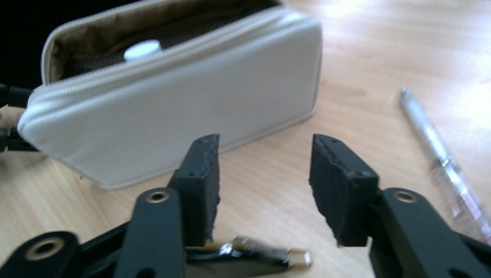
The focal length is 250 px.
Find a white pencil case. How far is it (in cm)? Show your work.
Position in the image: (118, 112)
Edge pixels: (19, 128), (321, 36)
Size in pixels = sqrt((321 - 19)^2 + (128 - 36)^2) = 316 px
Real size ≈ 19.1 cm
Depth = focal length * real size / size in pixels = 250 * 19.1 / 316 = 15.1 cm
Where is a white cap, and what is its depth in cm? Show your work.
Position in the image: (144, 49)
Edge pixels: (124, 56), (158, 44)
Size in pixels = sqrt((158 - 124)^2 + (56 - 44)^2) = 36 px
Real size ≈ 2.3 cm
Depth = focal length * real size / size in pixels = 250 * 2.3 / 36 = 16.0 cm
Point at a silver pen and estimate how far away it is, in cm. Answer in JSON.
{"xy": [471, 219], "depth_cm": 15.4}
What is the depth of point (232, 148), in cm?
22.8
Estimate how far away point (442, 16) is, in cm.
31.5
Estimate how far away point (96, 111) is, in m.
0.15
